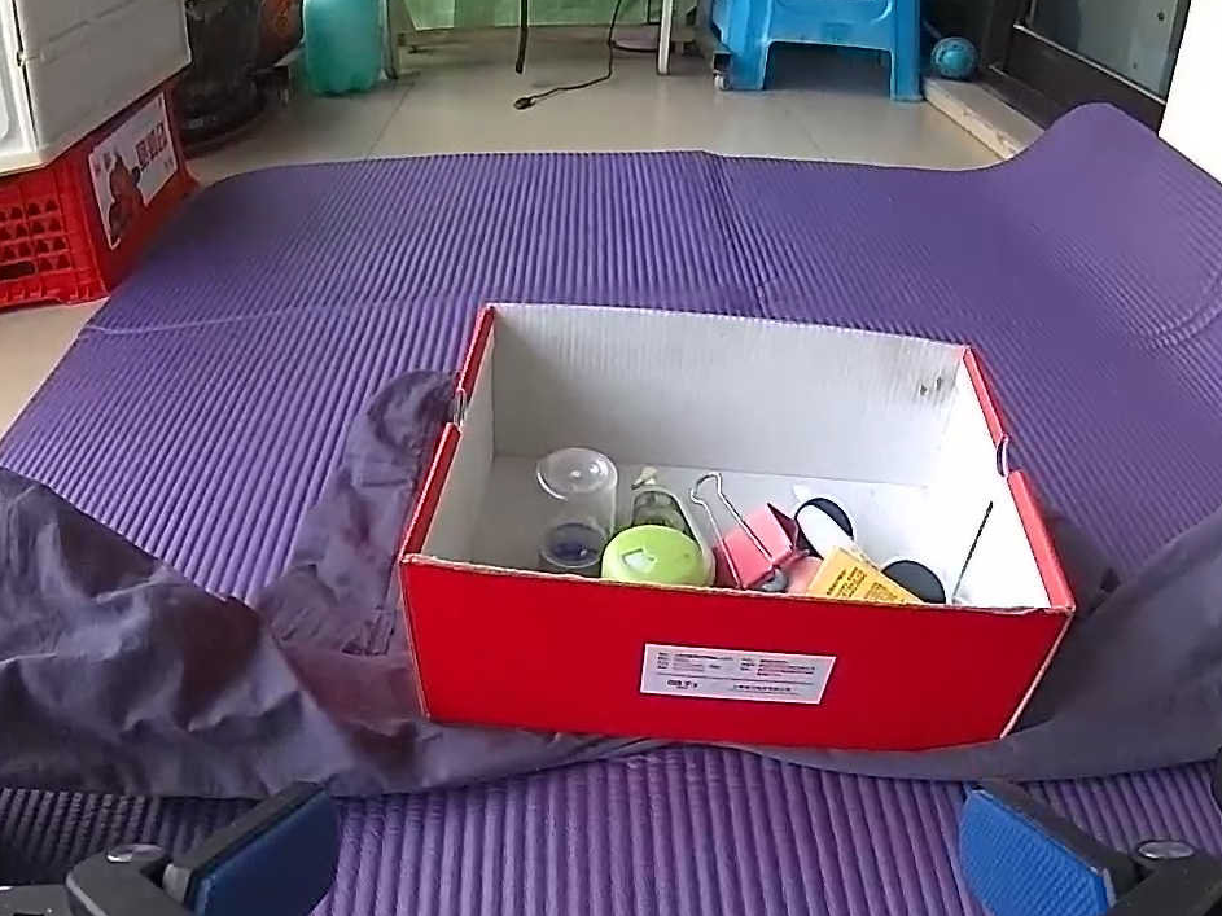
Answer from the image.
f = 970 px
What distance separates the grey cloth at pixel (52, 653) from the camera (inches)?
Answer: 14.1 in
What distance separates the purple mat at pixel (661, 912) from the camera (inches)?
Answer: 15.1 in
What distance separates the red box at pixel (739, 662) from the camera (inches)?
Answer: 15.8 in
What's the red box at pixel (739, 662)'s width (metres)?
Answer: 0.279 m
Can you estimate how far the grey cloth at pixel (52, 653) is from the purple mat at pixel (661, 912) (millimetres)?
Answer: 282 mm
